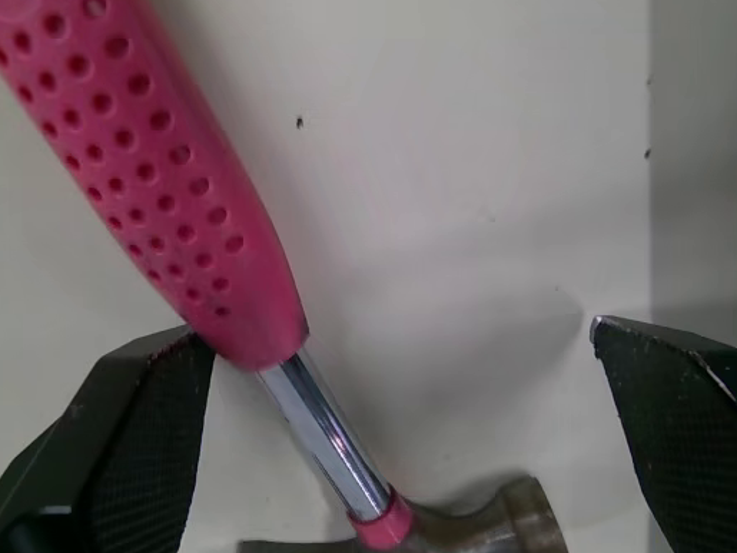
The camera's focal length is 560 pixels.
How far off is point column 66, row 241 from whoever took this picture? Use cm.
approx. 8.4 cm

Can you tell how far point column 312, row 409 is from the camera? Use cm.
approx. 9.5 cm

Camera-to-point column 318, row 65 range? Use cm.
approx. 7.9 cm

